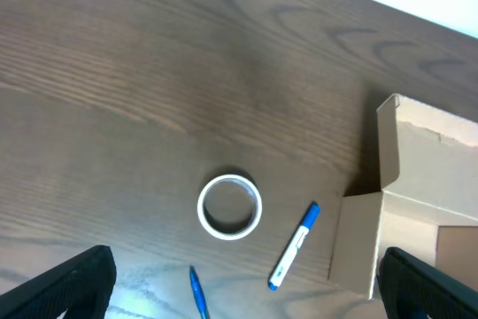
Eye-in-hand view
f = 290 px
**Question:** What's the distance from the claw tips to the white tape roll at x=226, y=178?
**Answer:** The white tape roll at x=226, y=178 lies roughly 32cm from the fingertips.

**Question:** Looking at the image, how far left or right of the fingertips is the blue pen at x=281, y=270?
**Answer:** Lining my fingers up with the blue pen at x=281, y=270 takes a sideways move of 5cm right.

**Question:** How far is the blue pen at x=281, y=270 from the tool's pointing line, up or down, in the wrist camera image?
**Answer:** On the wrist cam picture, the blue pen at x=281, y=270 is away from where the fingers aim, vertically, by 25cm down.

**Question:** if the hand moves 10cm straight ahead, does it still fall short of the blue pen at x=281, y=270
Write 1 for yes and 0 for no.
**Answer:** 1

